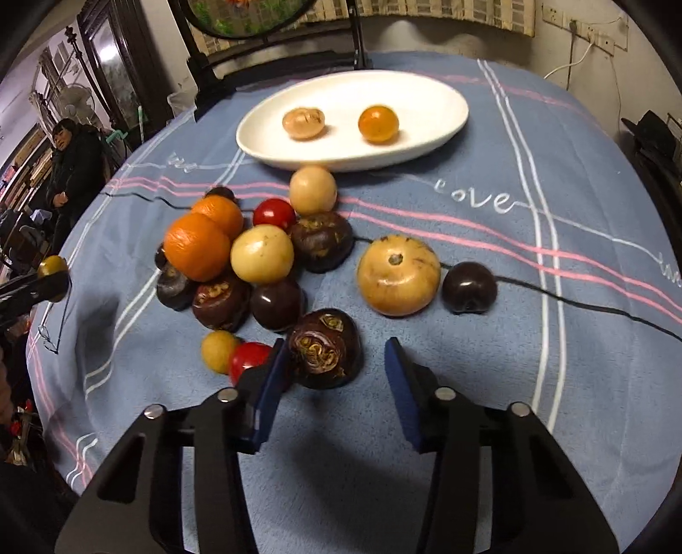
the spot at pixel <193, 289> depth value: 17.2 cm
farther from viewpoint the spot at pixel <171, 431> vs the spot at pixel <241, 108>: the spot at pixel <241, 108>
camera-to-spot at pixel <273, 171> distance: 24.1 cm
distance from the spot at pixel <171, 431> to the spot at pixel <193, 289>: 13.1 cm
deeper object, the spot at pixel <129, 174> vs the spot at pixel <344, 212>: the spot at pixel <129, 174>
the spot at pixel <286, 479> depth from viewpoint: 10.5 cm
